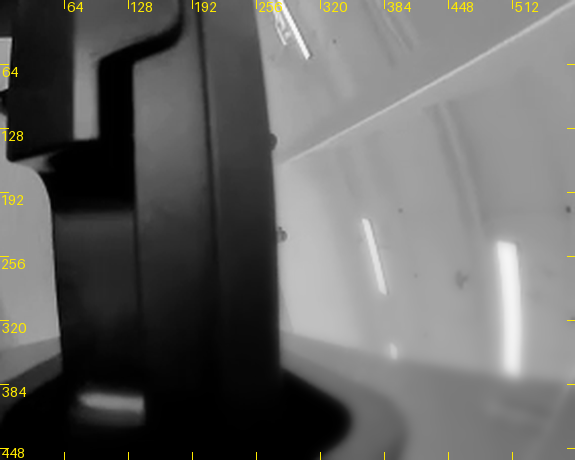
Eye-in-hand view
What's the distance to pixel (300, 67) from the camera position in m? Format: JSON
{"estimate_m": 4.93}
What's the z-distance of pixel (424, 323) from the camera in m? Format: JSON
{"estimate_m": 5.08}
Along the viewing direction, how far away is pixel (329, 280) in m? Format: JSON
{"estimate_m": 5.80}
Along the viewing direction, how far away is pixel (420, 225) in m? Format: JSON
{"estimate_m": 4.52}
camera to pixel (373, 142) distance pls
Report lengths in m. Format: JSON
{"estimate_m": 4.64}
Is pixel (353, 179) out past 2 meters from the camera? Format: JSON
{"estimate": true}
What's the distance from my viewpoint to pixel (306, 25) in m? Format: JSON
{"estimate_m": 4.40}
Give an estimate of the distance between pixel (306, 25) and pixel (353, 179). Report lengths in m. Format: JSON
{"estimate_m": 2.60}
